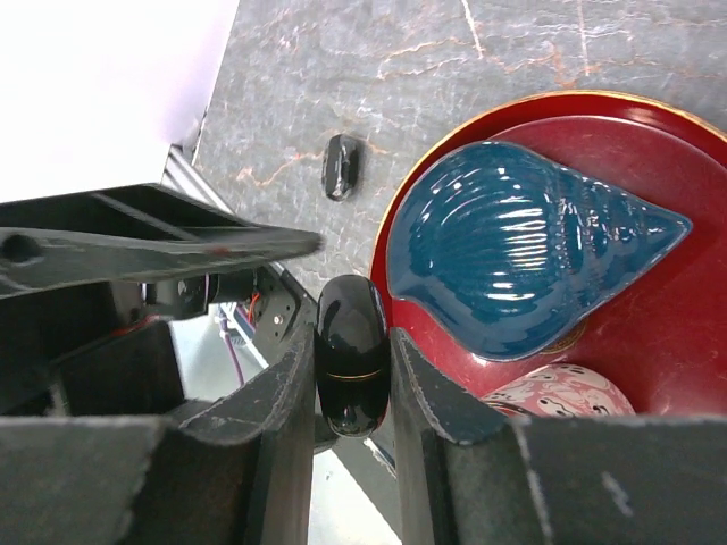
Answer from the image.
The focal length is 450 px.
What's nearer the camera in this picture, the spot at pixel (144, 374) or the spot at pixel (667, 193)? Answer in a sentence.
The closer one is the spot at pixel (144, 374).
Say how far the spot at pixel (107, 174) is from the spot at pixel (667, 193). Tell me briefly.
73.8 centimetres
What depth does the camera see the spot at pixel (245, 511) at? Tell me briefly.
Depth: 5.7 centimetres.
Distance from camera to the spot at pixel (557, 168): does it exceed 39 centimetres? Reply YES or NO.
NO
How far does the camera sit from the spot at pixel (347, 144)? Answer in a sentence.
That's 44.1 centimetres.
